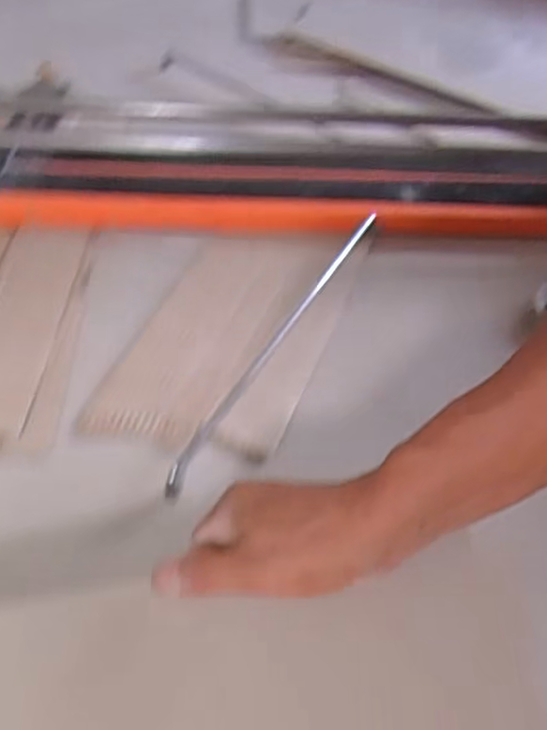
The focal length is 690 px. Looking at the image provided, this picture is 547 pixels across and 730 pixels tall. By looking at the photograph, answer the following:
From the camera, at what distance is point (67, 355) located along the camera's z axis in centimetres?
64.5

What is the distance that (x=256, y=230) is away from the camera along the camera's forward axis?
79.4 cm

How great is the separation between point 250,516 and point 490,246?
0.56m

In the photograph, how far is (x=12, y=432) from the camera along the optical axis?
0.58 m

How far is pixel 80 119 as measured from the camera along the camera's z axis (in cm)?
78.2

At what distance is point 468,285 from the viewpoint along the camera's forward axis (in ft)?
2.46

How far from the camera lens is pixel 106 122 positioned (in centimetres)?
78.4

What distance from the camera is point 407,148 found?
31.74 inches

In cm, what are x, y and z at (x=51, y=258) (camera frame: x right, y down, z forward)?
(-23.7, -11.7, 72.9)

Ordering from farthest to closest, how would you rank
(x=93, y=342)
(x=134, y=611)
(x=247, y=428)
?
(x=93, y=342)
(x=247, y=428)
(x=134, y=611)

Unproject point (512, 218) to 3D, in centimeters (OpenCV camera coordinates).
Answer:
(28.3, -17.7, 80.5)

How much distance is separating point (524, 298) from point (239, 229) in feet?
1.06

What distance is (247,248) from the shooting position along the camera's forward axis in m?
0.77

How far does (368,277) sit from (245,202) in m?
0.17

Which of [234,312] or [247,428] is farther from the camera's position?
[234,312]

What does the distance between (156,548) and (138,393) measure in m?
0.15

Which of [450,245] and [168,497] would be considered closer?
[168,497]

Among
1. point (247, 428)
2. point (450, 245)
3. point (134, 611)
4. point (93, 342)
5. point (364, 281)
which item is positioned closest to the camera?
point (134, 611)

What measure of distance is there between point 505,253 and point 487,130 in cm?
15.7

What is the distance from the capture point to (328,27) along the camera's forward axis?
54.25 inches

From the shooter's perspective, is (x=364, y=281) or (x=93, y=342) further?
(x=364, y=281)

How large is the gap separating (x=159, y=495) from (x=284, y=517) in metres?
0.23

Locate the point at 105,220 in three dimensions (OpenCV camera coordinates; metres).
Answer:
(-0.192, -0.169, 0.777)
